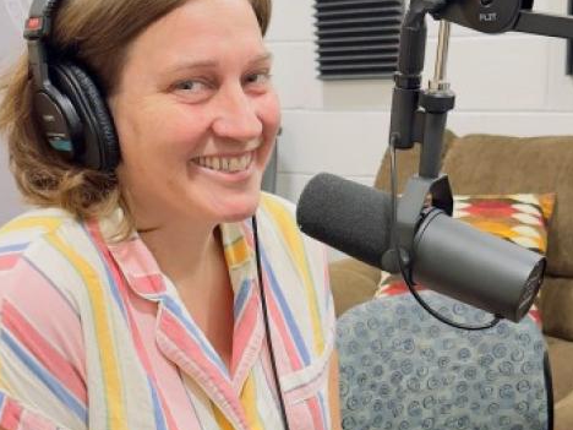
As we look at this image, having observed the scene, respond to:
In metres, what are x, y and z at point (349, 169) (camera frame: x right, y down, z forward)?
(0.23, -0.16, 3.57)

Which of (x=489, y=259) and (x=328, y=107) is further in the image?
(x=328, y=107)

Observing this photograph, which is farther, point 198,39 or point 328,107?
point 328,107

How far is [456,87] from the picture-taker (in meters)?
3.27

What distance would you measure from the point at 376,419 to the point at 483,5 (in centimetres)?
121

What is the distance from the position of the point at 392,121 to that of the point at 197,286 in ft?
1.55

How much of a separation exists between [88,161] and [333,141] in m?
2.57

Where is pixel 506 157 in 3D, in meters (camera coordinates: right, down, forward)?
(0.66, -0.17, 2.91)

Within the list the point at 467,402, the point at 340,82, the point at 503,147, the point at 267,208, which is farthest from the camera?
the point at 340,82

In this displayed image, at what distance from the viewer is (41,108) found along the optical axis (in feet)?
3.49

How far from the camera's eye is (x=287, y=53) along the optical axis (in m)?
3.69

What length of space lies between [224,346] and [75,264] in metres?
0.23

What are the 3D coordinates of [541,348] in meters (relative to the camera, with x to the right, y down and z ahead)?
(0.51, 0.27, 1.92)

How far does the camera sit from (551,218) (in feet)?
9.09

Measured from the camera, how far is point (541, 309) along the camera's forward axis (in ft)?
9.02

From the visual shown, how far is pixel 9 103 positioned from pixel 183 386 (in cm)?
38

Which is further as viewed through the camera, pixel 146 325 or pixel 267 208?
pixel 267 208

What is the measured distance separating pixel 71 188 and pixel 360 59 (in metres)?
2.48

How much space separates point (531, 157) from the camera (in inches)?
113

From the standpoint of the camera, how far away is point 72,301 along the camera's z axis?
3.36 feet

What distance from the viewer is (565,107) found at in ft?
10.0

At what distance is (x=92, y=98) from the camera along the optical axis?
1039mm

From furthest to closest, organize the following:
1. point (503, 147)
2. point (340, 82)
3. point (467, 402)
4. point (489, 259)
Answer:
point (340, 82), point (503, 147), point (467, 402), point (489, 259)
